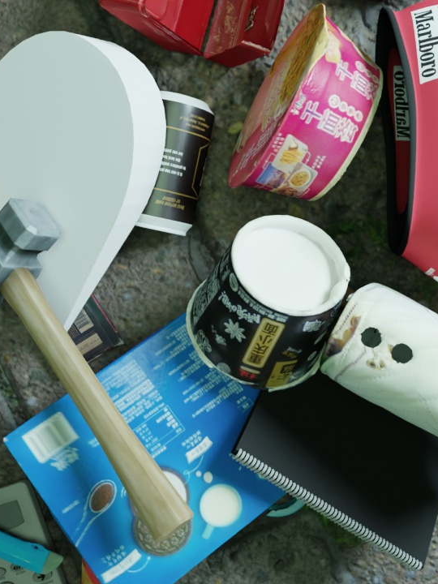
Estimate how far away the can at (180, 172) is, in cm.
72.4
